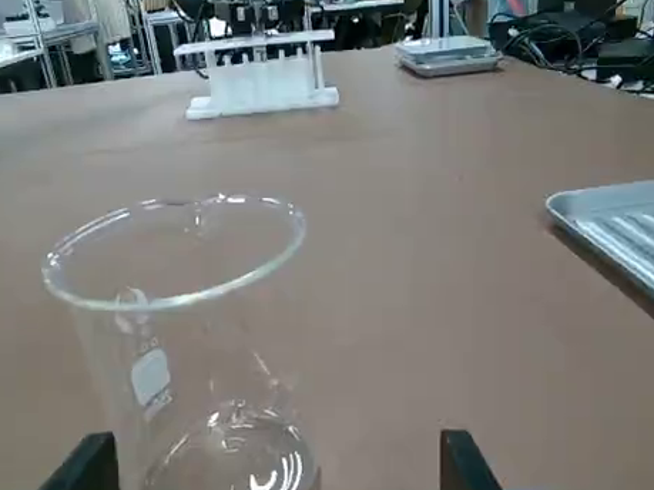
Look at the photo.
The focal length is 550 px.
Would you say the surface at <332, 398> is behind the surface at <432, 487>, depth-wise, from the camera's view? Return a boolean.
True
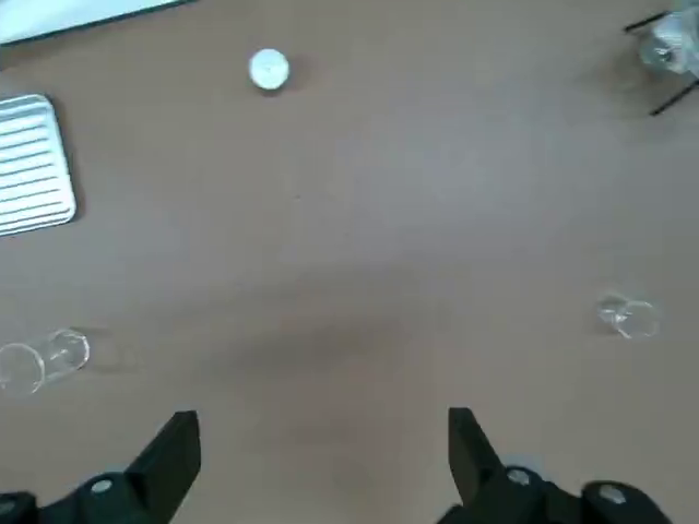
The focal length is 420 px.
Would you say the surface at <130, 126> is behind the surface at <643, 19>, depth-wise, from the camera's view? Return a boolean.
True
